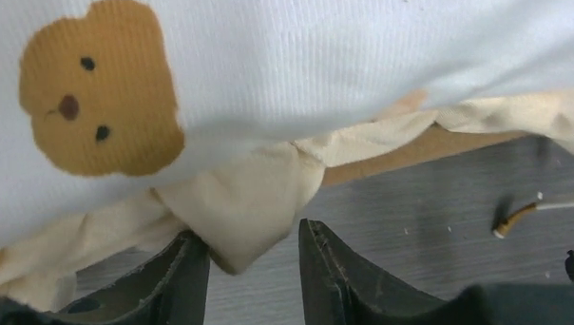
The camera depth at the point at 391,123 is 0.129 metres.
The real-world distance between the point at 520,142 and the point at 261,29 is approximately 0.290 metres.
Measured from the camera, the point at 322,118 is 0.103 metres away.
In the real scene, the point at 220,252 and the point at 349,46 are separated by 0.073 metres, point to point.
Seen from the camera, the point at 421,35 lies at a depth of 0.096 metres.
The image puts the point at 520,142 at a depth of 0.313 metres.
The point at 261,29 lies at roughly 0.085 metres from the camera.
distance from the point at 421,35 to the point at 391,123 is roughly 0.037 metres
